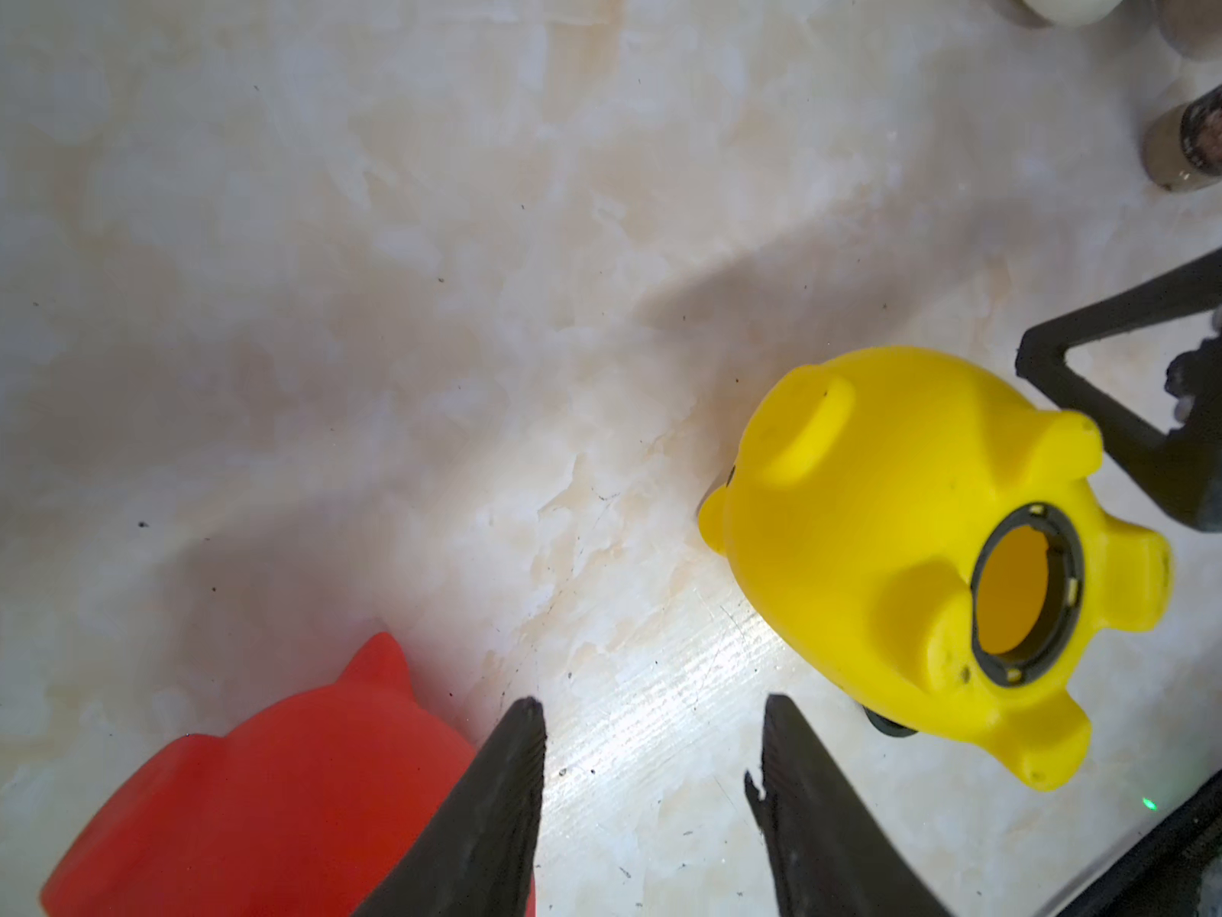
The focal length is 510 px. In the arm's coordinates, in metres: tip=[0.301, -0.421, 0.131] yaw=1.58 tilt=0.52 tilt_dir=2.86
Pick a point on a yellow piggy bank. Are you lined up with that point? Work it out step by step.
Yellow piggy bank: at (858, 509)
Going straight down, the gripper lands at: (598, 583)
Offset right in the image ≈ 0.053 m
Offset up in the image ≈ 0.036 m
Image right, in the arm's axes = (cos(yaw), sin(yaw)) = (cos(1.58), sin(1.58)) = (-0.009, 1.000)
Image up, in the arm's axes = (-sin(yaw), cos(yaw)) = (-1.000, -0.009)
Move = offset right · image right + offset up · image up = 0.053 · (-0.009, 1.000) + 0.036 · (-1.000, -0.009) = (-0.036, 0.053) m
New position = tip + move = (0.301, -0.421) + (-0.036, 0.053) = (0.265, -0.368) m
Length of the move = √((-0.036)² + 0.053²) = 0.064 m
Lined up (within 0.02 m)? 0.064 ≥ 0.02, so no
